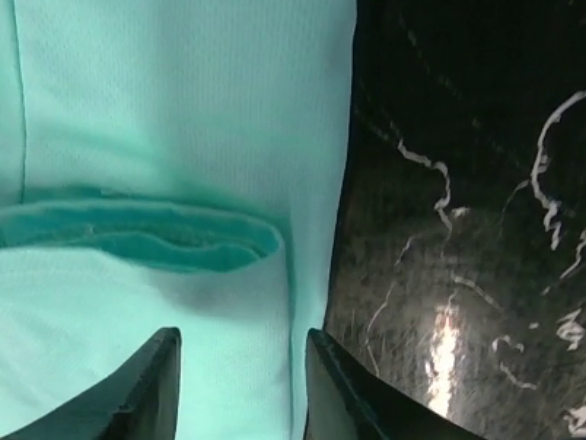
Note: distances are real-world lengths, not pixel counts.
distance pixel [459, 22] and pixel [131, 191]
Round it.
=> 9cm.
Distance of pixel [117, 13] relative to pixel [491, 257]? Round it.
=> 11cm.
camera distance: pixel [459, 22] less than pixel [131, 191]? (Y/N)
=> Y.
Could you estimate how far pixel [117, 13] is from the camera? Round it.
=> 12cm.
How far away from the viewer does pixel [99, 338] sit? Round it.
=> 19cm.
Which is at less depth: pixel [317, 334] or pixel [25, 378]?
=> Pixel [317, 334].
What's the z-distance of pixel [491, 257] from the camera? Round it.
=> 15cm.
